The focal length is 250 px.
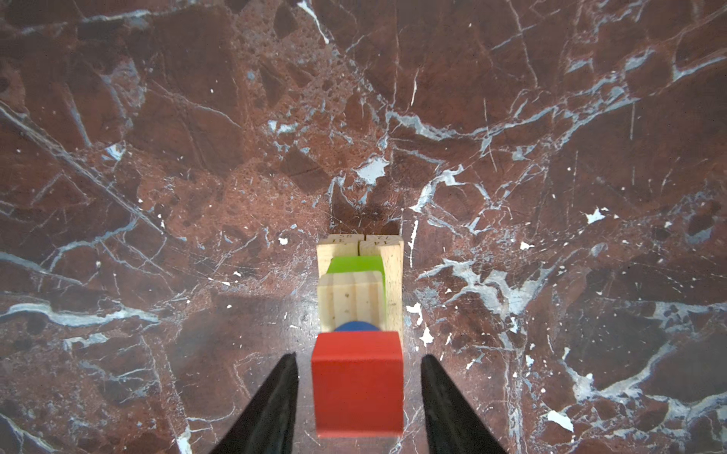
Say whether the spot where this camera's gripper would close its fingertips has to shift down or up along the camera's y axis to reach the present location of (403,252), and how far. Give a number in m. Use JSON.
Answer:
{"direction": "up", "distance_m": 0.033}

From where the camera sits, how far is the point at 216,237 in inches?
7.18

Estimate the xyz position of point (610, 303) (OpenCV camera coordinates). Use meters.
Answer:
(0.185, 0.054, 0.189)

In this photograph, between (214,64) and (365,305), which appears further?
(214,64)

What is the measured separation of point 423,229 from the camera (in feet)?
0.590

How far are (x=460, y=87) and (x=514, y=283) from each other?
0.134 m

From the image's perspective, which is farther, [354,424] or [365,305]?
[365,305]

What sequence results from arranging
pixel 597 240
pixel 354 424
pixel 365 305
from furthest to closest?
pixel 597 240, pixel 365 305, pixel 354 424

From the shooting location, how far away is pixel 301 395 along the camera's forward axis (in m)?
0.207

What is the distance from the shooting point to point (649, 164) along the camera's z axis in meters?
0.170

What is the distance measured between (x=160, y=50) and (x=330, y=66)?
0.107 m

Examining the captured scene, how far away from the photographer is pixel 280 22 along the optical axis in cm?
15.6

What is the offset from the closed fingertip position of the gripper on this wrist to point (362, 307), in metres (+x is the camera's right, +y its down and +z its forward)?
(0.001, -0.018, 0.017)

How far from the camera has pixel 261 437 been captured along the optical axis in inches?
2.51

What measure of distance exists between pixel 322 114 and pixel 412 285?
127 millimetres

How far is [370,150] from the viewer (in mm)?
170

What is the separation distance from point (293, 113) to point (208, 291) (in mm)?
136

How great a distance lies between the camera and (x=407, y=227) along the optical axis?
0.590 ft

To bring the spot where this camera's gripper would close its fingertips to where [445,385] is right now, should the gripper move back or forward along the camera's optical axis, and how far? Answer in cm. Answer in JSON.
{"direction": "back", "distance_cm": 1.8}

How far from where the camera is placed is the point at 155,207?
179mm

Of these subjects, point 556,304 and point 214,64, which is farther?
point 556,304

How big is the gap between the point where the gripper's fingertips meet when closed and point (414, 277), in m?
0.102

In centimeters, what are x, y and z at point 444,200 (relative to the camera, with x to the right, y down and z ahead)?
(5.7, -1.6, 17.6)

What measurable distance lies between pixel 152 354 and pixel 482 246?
0.264 meters

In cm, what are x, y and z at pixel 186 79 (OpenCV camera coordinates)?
(-11.2, -8.8, 16.3)

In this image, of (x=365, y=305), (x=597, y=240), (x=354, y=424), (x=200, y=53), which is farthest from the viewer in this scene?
(x=597, y=240)

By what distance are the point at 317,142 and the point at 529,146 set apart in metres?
0.141
